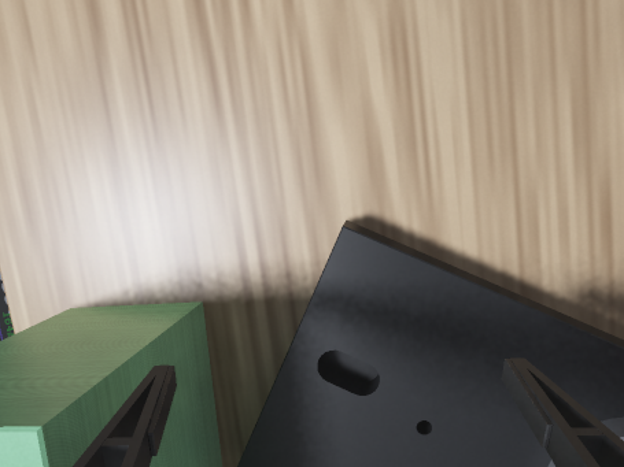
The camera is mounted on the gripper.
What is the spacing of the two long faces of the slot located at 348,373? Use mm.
13 mm
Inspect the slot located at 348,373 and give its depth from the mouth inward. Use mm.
13 mm
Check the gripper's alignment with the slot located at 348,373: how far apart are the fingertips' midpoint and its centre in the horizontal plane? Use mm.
21 mm
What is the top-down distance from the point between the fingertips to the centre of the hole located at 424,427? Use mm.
48 mm
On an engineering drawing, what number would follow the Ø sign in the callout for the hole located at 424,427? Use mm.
6 mm
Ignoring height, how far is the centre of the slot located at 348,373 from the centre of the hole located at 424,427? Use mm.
33 mm
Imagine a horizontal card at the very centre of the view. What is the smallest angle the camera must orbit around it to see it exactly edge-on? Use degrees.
80°
